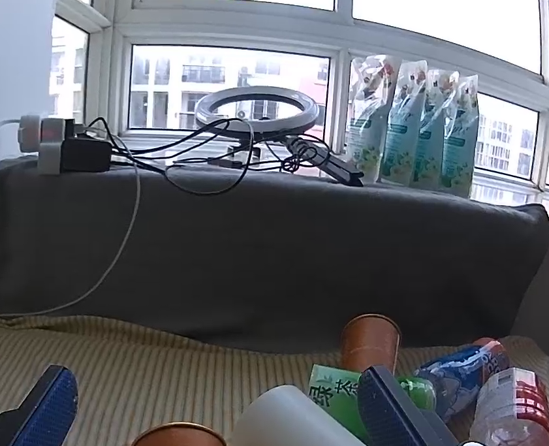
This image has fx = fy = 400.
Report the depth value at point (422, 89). 64.3cm.
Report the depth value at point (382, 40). 117.6cm.
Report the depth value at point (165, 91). 119.1cm.
